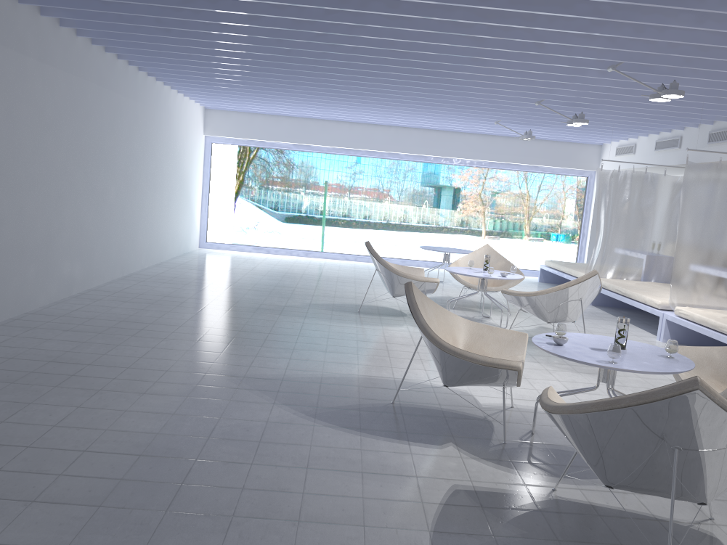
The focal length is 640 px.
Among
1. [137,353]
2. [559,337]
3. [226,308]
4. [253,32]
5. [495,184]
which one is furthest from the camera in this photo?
[495,184]

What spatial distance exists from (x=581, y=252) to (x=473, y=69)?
662cm

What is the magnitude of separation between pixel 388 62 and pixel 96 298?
3617 millimetres

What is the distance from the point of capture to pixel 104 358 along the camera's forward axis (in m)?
4.31

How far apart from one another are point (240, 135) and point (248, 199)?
83.5 inches

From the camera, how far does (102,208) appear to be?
22.8 ft

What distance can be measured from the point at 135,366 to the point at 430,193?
9.71 meters

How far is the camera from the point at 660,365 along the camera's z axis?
322 cm

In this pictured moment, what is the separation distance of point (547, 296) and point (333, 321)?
200cm

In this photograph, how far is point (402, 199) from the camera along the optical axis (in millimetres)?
13226

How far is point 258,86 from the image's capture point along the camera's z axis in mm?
8113

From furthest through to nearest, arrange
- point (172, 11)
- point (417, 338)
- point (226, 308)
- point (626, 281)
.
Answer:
1. point (626, 281)
2. point (226, 308)
3. point (417, 338)
4. point (172, 11)

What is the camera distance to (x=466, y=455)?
323cm

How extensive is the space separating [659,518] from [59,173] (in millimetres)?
5451

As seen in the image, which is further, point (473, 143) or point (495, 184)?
point (495, 184)

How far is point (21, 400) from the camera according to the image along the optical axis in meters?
3.42

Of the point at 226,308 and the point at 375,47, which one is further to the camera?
the point at 226,308

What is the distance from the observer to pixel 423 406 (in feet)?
12.9

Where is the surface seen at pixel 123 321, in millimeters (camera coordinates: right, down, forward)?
(-2030, 412, 5452)

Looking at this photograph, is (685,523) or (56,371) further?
(56,371)

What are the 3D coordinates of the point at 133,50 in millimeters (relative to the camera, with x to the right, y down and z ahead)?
(-2370, -2295, 6657)

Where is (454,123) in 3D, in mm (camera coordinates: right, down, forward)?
(1443, -2377, 10246)

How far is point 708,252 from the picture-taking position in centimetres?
658
